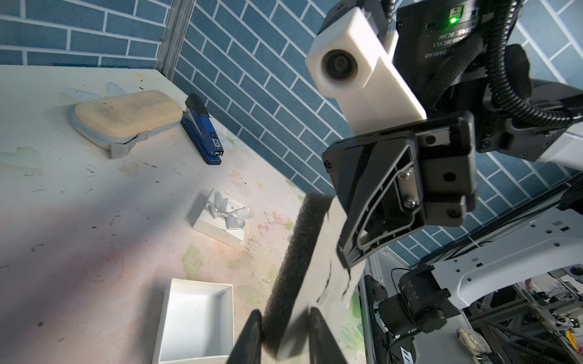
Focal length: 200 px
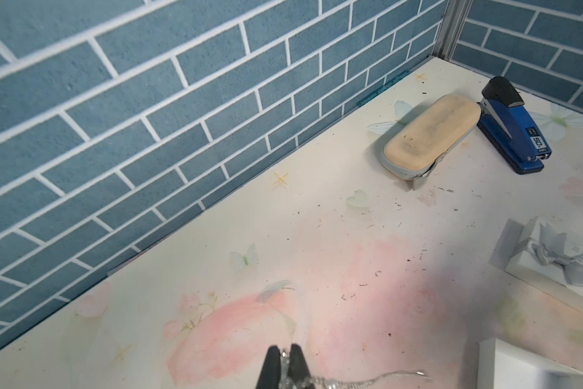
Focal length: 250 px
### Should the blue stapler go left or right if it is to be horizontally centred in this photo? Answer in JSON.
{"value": "left"}

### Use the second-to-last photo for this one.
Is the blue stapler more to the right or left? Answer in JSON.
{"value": "left"}

